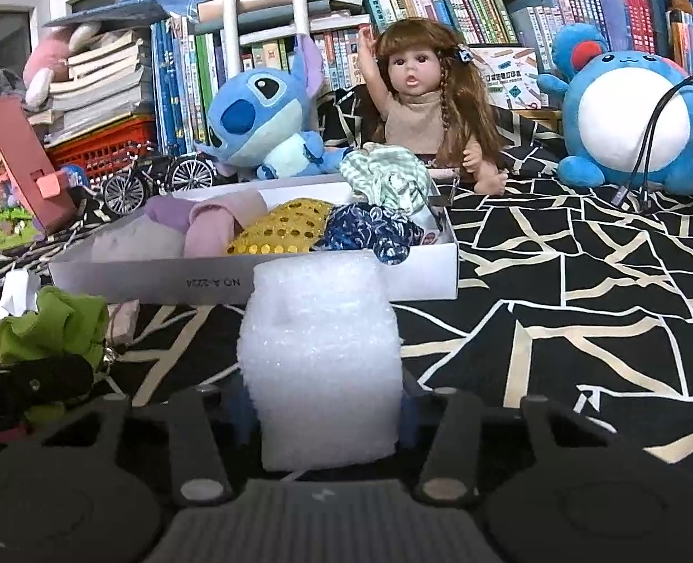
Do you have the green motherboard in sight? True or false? False.
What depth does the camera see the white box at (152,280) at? 0.262 meters.
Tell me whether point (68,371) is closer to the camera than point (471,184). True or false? True.
